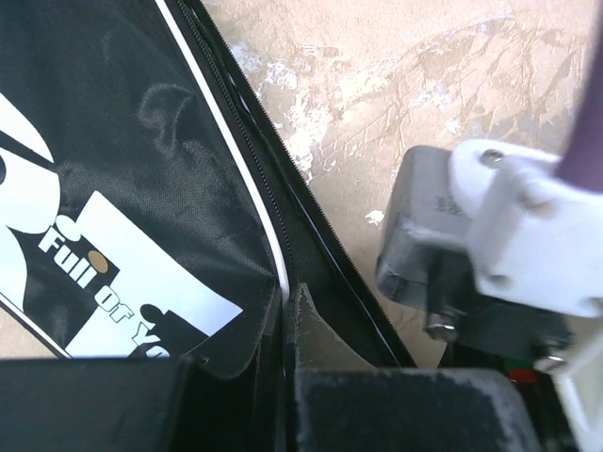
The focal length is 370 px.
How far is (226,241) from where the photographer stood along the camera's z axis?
17.6 centimetres

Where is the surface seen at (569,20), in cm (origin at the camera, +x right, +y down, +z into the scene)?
(17.2, -13.7, 23.8)

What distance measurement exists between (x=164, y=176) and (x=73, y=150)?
4.8cm

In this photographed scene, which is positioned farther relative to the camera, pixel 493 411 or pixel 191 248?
pixel 191 248

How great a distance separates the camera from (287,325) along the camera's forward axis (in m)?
0.097

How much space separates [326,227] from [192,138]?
0.091 meters

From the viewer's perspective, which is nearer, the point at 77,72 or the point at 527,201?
the point at 527,201

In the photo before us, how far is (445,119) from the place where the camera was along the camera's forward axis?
0.230 m

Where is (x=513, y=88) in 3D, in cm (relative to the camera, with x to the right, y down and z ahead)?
(13.3, -9.0, 23.4)

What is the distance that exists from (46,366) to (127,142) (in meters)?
0.169

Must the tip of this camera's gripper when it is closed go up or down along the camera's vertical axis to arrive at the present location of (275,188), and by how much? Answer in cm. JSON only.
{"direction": "up", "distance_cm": 4.9}

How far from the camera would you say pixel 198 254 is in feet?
0.581

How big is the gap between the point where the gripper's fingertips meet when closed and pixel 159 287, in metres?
0.072

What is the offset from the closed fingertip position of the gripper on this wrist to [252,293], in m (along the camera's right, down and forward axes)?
(-0.017, 0.006, 0.023)

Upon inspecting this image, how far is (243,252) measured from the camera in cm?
17.5

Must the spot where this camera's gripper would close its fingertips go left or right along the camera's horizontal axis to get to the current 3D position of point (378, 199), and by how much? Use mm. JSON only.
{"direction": "right", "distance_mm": 52}

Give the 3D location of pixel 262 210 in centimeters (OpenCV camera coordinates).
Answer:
(-1.6, -0.7, 13.2)

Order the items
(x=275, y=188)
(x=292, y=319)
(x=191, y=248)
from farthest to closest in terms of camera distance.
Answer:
(x=275, y=188), (x=191, y=248), (x=292, y=319)

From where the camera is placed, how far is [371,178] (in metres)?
0.225

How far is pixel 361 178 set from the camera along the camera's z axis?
22.5 cm

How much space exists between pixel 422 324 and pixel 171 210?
6.30 inches

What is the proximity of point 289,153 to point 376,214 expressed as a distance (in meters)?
0.065

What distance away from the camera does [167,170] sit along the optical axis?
178 mm

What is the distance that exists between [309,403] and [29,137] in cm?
21.2

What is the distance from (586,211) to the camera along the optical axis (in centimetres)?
6.8

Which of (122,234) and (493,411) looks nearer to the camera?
(493,411)

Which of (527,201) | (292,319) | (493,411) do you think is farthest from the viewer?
(292,319)
